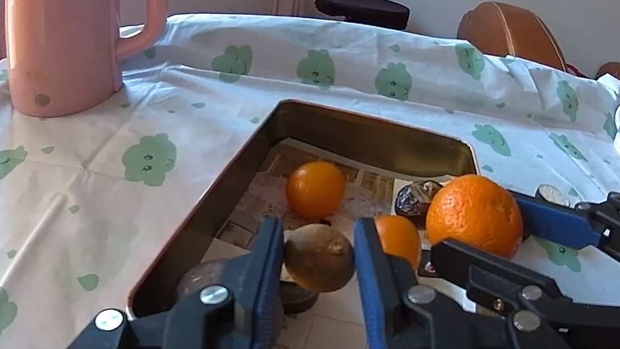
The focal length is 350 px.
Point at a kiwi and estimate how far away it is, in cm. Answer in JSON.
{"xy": [316, 250], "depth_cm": 11.7}
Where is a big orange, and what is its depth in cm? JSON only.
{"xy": [475, 212], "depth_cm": 12.9}
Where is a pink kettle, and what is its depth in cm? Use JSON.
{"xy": [66, 49], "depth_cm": 26.1}
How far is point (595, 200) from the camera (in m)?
0.268
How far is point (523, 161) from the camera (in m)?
0.318
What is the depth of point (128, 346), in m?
0.060
